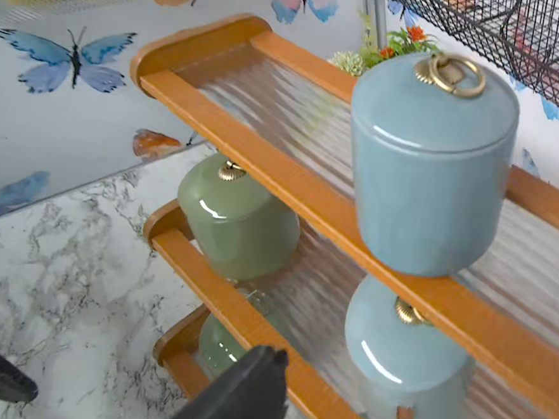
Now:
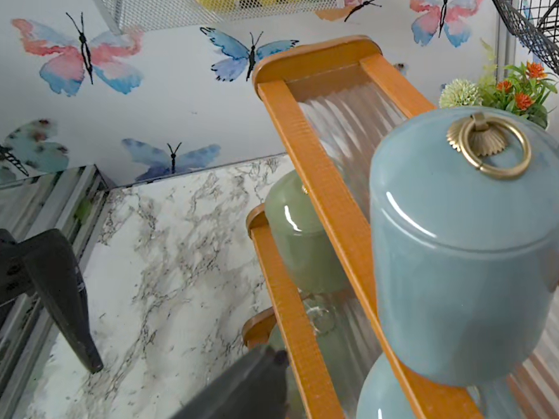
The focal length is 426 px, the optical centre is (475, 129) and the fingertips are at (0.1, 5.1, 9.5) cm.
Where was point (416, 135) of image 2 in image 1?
[387, 76]
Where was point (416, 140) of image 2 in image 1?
[389, 80]
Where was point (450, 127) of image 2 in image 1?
[416, 67]
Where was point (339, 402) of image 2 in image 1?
[305, 363]
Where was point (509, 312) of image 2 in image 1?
[481, 202]
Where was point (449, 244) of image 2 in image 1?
[435, 150]
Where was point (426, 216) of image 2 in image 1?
[414, 133]
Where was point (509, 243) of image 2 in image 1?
[481, 142]
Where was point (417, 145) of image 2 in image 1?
[392, 83]
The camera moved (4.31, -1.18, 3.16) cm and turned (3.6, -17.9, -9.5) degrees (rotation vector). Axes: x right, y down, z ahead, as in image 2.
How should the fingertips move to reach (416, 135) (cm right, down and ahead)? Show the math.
Match in image 1: (387, 76)
Lens distortion: small
Corrected for the turn = (387, 76) rotated by (-3.6, 17.9, 9.5) degrees = (529, 101)
Shift in x = 529 − 416 = 113 px
Pixels from centre = 529 − 475 = 54 px
Depth = (focal length × move right − pixels from centre × move ahead) / shift = (426 × 4.31 − 54 × 3.16) / 113 = (1836.06 − 170.64) / 113 = 1665.42 / 113 = 14.7 cm
Right of the camera = (x − centre x) × depth / focal length = (416 − 475) × 14.7 / 426 = -2.0 cm
Down from the camera = (y − centre y) × depth / focal length = (135 − 129) × 14.7 / 426 = 0.2 cm
From the fingertips = (right, down, depth) − fingertips = (-2.0, 0.2, 14.7) − (0.1, 5.1, 9.5) = (-2.1, -4.9, 5.2) cm
Is that point where the fingertips would close? no
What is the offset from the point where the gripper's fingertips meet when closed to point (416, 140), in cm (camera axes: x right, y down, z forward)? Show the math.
Match in image 1: (389, 80)
Lens distortion: small
Corrected for the turn = (389, 80) rotated by (-3.6, 17.9, 9.5) degrees = (530, 105)
Shift in x = 530 − 416 = 114 px
Pixels from centre = 530 − 475 = 55 px
Depth = (focal length × move right − pixels from centre × move ahead) / shift = (426 × 4.31 − 55 × 3.16) / 114 = (1836.06 − 173.8) / 114 = 1662.26 / 114 = 14.6 cm
Right of the camera = (x − centre x) × depth / focal length = (416 − 475) × 14.6 / 426 = -2.0 cm
Down from the camera = (y − centre y) × depth / focal length = (140 − 129) × 14.6 / 426 = 0.4 cm
From the fingertips = (right, down, depth) − fingertips = (-2.0, 0.4, 14.6) − (0.1, 5.1, 9.5) = (-2.1, -4.7, 5.1) cm
Is that point where the fingertips would close? no
